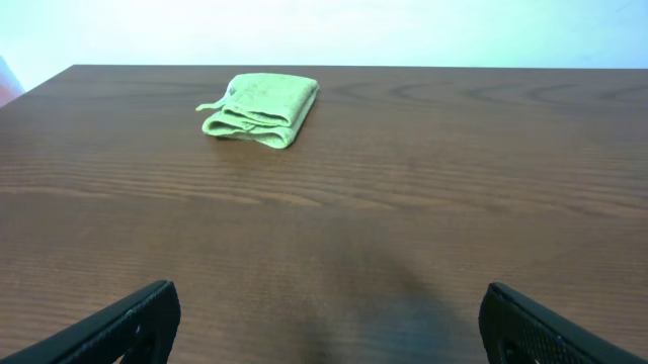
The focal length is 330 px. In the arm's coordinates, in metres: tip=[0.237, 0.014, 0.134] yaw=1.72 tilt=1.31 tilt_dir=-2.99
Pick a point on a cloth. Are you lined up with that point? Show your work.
Cloth: pixel (261, 109)
Spot straight below the gripper: below the image
Offset right in the image ≈ -0.080 m
Offset up in the image ≈ 0.308 m
Image right, in the arm's axes = (cos(yaw), sin(yaw)) = (cos(1.72), sin(1.72)) = (-0.149, 0.989)
Image up, in the arm's axes = (-sin(yaw), cos(yaw)) = (-0.989, -0.149)
Move = offset right × image right + offset up × image up = -0.080 × (-0.149, 0.989) + 0.308 × (-0.989, -0.149) = (-0.293, -0.125) m
New position = tip + move = (0.237, 0.014) + (-0.293, -0.125) = (-0.056, -0.111) m
Length of the move = √((-0.293)² + (-0.125)²) = 0.319 m
Lined up (within 0.02 m)? 0.319 ≥ 0.02, so no
